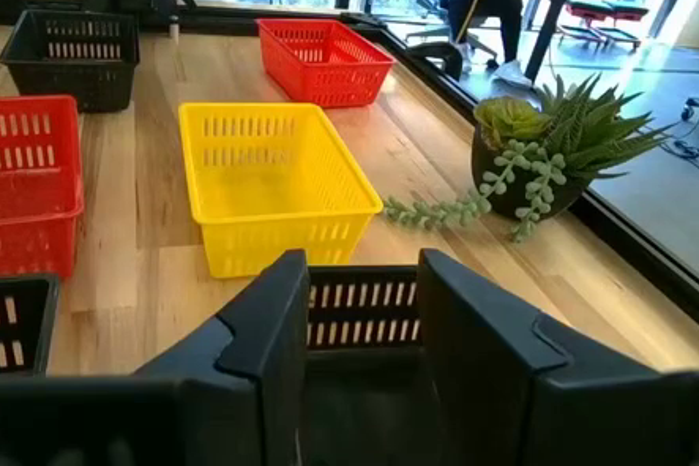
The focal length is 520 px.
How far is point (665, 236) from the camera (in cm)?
231.4
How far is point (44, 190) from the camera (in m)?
0.372
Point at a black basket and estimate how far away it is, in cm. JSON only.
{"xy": [92, 70], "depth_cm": 46.0}
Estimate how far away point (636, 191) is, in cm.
268.3
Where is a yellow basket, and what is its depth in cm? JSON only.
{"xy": [281, 191], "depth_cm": 41.9}
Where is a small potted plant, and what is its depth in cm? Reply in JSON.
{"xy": [543, 150], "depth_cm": 38.9}
